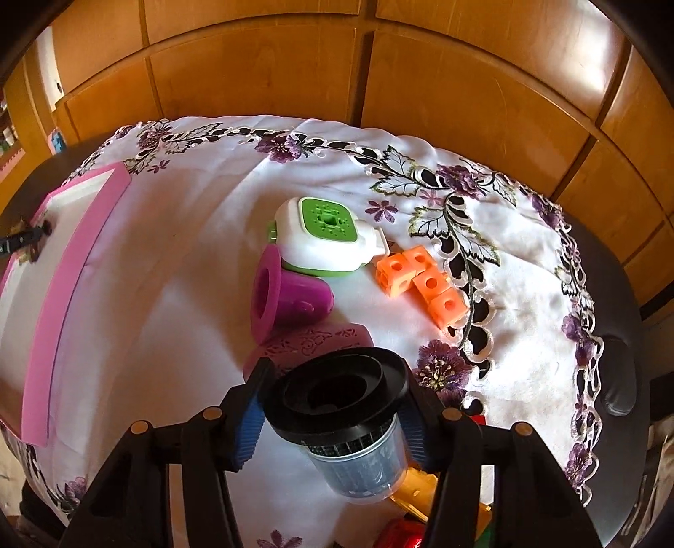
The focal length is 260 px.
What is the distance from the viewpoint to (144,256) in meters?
0.175

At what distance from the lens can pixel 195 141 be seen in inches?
10.29

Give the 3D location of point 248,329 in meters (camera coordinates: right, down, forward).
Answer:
(-0.053, 0.023, 0.158)

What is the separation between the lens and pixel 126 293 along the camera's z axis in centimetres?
15.8

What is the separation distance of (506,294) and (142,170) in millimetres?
418

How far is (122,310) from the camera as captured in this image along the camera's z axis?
15.1cm

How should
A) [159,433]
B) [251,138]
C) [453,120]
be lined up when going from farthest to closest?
1. [453,120]
2. [251,138]
3. [159,433]

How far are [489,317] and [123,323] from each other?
28.2 cm

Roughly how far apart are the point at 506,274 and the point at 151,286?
0.987 feet

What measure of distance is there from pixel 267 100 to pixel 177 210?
0.266m

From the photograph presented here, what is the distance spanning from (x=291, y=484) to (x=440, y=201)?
26.9cm

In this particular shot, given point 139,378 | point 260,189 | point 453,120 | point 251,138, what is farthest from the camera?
point 453,120

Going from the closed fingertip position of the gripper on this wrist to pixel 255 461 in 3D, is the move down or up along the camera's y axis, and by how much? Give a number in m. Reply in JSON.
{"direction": "down", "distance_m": 0.059}

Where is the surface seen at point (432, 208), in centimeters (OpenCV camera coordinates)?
(9.7, -8.3, 22.9)

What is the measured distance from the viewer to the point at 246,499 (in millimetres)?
107

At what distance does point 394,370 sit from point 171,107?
1.844 ft

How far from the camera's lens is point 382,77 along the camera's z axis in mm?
264

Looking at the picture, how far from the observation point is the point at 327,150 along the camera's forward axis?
257 millimetres

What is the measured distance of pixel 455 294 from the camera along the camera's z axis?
16.0cm

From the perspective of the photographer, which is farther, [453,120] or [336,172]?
[453,120]

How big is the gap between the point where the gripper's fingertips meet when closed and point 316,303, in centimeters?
3.7

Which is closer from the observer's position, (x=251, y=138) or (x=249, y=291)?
(x=249, y=291)

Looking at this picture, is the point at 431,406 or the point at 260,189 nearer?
the point at 431,406

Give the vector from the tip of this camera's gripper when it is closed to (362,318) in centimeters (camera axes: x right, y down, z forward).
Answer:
(1.9, -2.1, 4.2)

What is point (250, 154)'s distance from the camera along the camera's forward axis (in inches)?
9.68

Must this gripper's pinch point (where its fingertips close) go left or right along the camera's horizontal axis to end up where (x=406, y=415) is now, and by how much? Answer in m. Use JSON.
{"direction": "right", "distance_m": 0.027}

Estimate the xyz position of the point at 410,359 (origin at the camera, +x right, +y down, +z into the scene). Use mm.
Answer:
(51, 42, 159)
